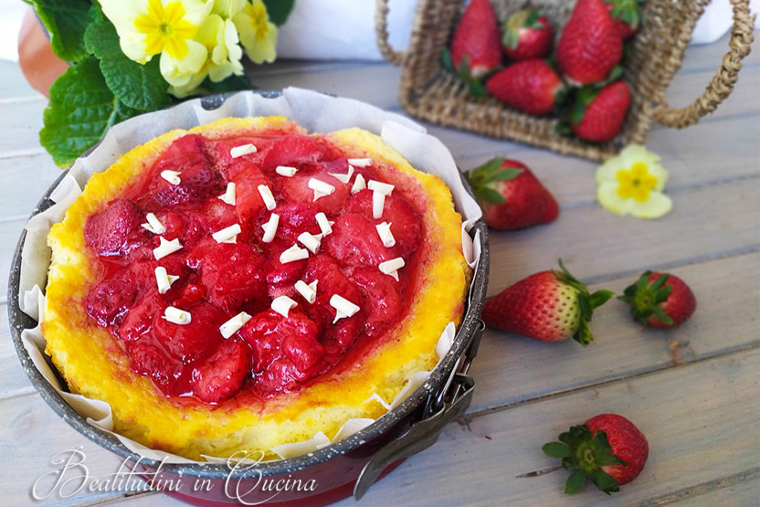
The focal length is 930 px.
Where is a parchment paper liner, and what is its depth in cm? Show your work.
Pixel: (193, 116)
Opposite edges: (19, 301), (442, 145)
Size in pixels = sqrt((442 - 19)^2 + (301 - 145)^2) = 451 px
Physical size ≈ 20.0 cm
Depth = focal length * physical size / size in pixels = 930 * 20.0 / 451 = 41.2 cm
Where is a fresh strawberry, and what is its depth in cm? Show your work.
Pixel: (546, 307)
Opposite edges: (483, 309), (614, 294)
Size in pixels = sqrt((614 - 483)^2 + (309 - 294)^2) = 132 px
Physical size ≈ 5.7 cm
Depth = focal length * physical size / size in pixels = 930 * 5.7 / 132 = 40.2 cm
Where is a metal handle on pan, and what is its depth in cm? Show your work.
Pixel: (431, 421)
Opposite edges: (356, 499), (484, 324)
Size in pixels = sqrt((484 - 356)^2 + (499 - 324)^2) = 217 px
Physical size ≈ 7.8 cm
Depth = focal length * physical size / size in pixels = 930 * 7.8 / 217 = 33.4 cm
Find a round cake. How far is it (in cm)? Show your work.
Pixel: (252, 285)
Opposite edges: (42, 327), (459, 242)
Size in pixels = sqrt((459 - 42)^2 + (327 - 242)^2) = 426 px
Physical size ≈ 16.3 cm
Depth = focal length * physical size / size in pixels = 930 * 16.3 / 426 = 35.6 cm
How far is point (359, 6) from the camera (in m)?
0.527
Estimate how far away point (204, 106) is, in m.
0.426
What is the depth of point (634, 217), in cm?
48.4
